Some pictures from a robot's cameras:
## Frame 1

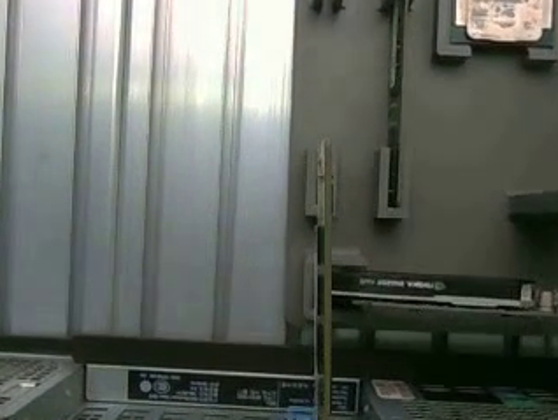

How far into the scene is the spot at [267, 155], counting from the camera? Somewhere near 37.3cm.
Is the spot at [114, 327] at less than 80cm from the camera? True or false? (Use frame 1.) true
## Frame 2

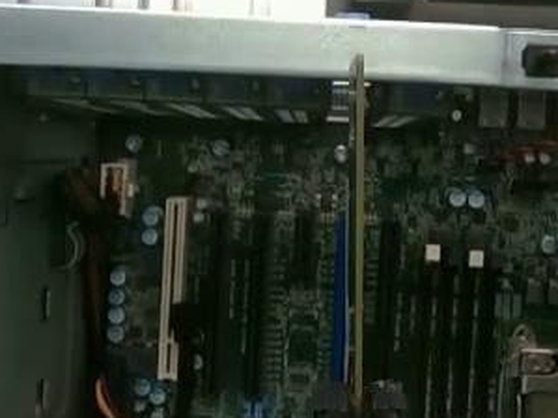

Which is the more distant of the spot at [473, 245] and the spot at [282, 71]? Farther: the spot at [473, 245]
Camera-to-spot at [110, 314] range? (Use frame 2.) 35.6cm from the camera.
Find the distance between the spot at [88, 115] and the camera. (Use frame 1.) Around 37.7cm.
